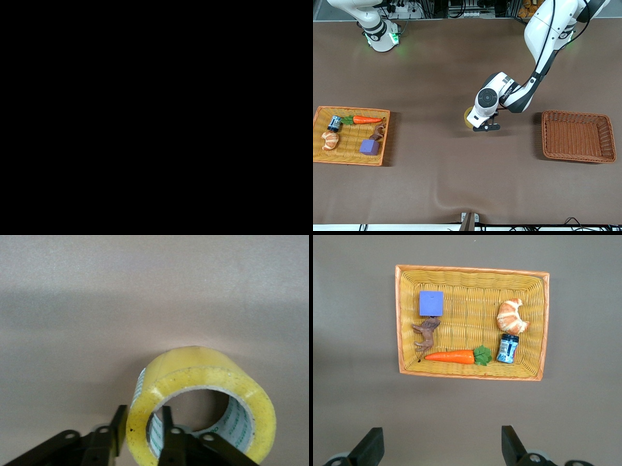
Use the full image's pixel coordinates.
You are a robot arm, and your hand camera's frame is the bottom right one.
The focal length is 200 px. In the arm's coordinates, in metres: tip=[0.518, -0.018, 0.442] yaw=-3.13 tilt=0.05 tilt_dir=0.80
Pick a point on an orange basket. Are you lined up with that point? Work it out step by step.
Orange basket: at (470, 270)
Where the gripper would land: (455, 356)
Offset right in the image ≈ 0.040 m
Offset up in the image ≈ 0.219 m
Image right, in the arm's axes = (cos(yaw), sin(yaw)) = (cos(-3.13), sin(-3.13)) = (-1.000, -0.012)
Image up, in the arm's axes = (-sin(yaw), cos(yaw)) = (0.012, -1.000)
Move = offset right × image right + offset up × image up = 0.040 × (-1.000, -0.012) + 0.219 × (0.012, -1.000) = (-0.037, -0.219) m
Goal = tip + move = (0.518, -0.018) + (-0.037, -0.219) = (0.481, -0.237) m
Distance to move = √((-0.037)² + (-0.219)²) = 0.222 m
Lined up (within 0.02 m)? 0.222 ≥ 0.02, so no
